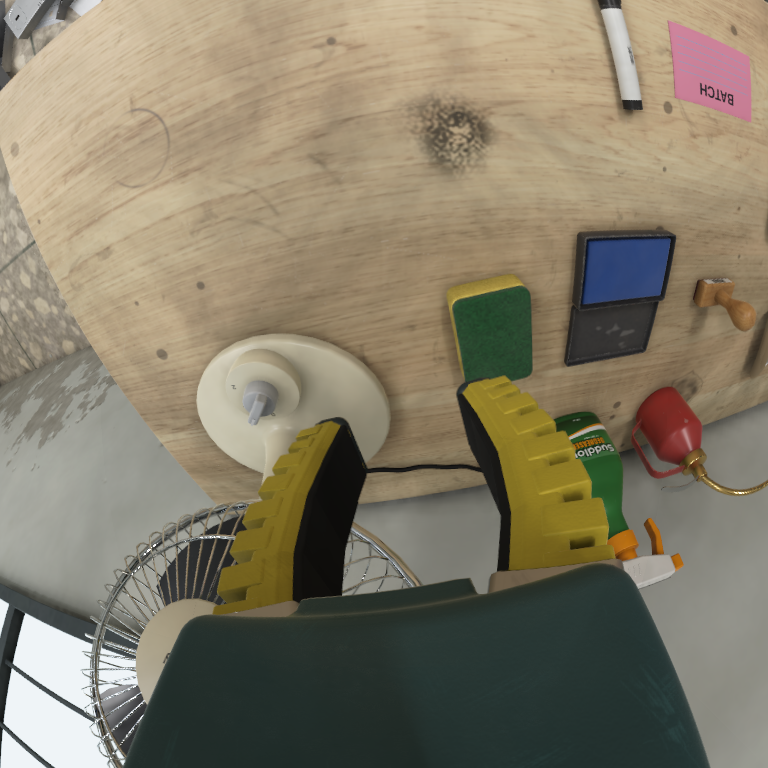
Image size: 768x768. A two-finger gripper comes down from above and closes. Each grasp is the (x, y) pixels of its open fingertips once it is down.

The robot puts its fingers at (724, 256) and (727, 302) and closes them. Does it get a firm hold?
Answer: No

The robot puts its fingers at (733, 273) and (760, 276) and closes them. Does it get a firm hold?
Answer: No

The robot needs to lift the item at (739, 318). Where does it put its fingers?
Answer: [[728, 326], [741, 287]]

